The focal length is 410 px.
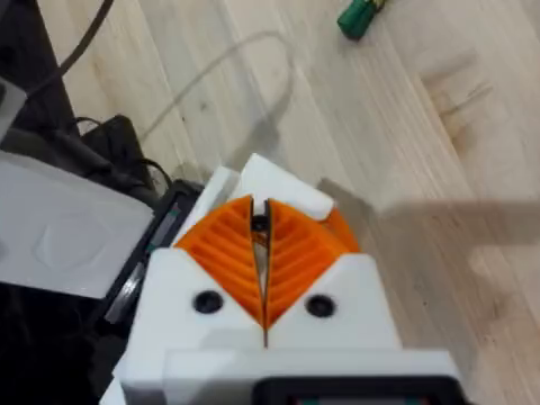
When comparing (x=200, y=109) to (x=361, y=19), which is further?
(x=200, y=109)

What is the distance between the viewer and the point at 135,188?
25.2 centimetres

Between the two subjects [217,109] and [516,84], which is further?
[217,109]

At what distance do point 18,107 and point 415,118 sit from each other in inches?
12.21

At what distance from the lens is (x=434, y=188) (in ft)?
1.181

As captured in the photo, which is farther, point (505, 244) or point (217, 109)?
point (217, 109)

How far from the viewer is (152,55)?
0.452 metres

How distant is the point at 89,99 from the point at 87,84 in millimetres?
18

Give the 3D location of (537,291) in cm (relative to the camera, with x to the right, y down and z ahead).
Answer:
(21.2, 7.1, 33.5)

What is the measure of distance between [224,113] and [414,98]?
7.22 inches

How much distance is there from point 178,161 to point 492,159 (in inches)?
11.67

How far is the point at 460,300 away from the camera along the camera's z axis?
0.352 m

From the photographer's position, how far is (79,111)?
1.578 ft

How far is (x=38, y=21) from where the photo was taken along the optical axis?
0.506 metres

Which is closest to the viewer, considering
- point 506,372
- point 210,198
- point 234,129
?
point 210,198

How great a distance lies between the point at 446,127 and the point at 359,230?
11.5cm

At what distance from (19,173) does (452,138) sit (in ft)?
1.065

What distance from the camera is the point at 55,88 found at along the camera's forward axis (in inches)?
19.36

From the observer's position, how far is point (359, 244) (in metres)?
0.378

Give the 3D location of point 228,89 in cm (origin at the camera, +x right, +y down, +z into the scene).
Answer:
(-4.3, -11.7, 42.2)

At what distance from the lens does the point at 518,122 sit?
1.122 ft

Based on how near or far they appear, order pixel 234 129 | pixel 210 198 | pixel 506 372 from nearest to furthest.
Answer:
pixel 210 198 < pixel 506 372 < pixel 234 129

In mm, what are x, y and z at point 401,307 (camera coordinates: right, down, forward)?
(114, 92, 366)
